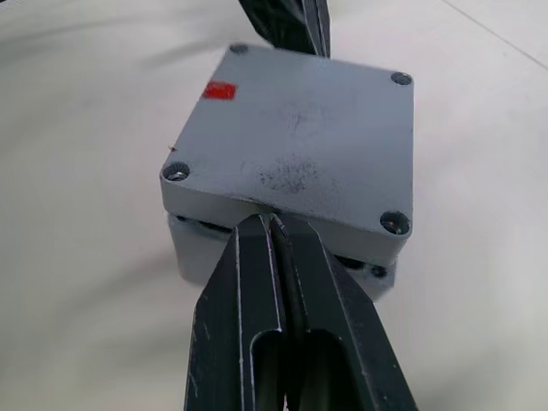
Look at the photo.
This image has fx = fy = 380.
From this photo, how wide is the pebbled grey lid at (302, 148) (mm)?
About 67 mm

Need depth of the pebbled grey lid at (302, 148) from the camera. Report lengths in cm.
About 10.8 cm

